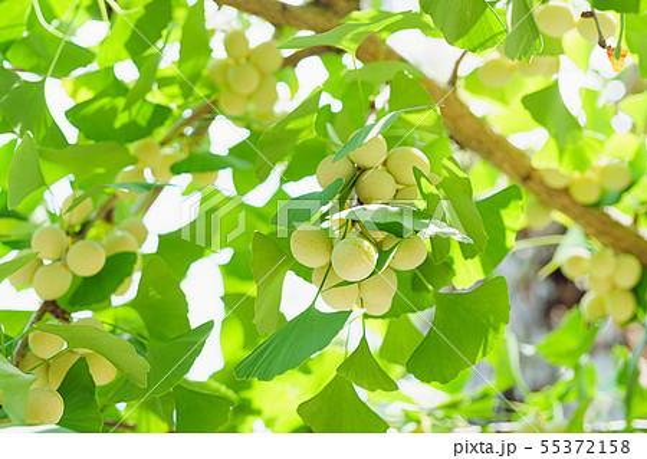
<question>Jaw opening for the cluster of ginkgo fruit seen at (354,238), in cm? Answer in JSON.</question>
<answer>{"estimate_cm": 7}</answer>
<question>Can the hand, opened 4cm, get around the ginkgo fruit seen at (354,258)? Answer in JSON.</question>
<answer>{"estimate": true}</answer>
